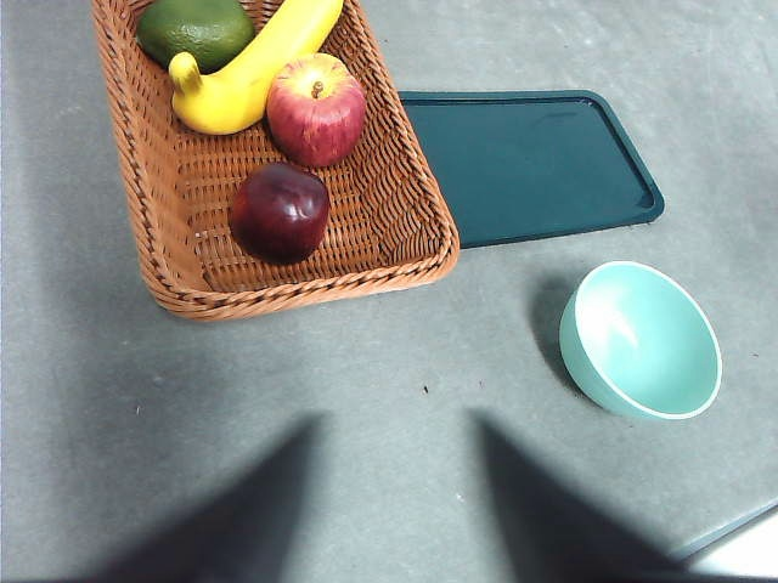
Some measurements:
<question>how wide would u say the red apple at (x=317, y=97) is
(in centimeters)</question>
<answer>I'd say 6.8cm.</answer>
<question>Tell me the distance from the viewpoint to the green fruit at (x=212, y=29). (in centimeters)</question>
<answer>The depth is 39.7cm.</answer>
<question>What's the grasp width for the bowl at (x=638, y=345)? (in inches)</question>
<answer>roughly 4.7in</answer>
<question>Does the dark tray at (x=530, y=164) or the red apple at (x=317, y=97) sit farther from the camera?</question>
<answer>The more distant is the dark tray.</answer>
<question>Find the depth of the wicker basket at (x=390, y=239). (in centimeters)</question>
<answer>It's about 40.8cm away.</answer>
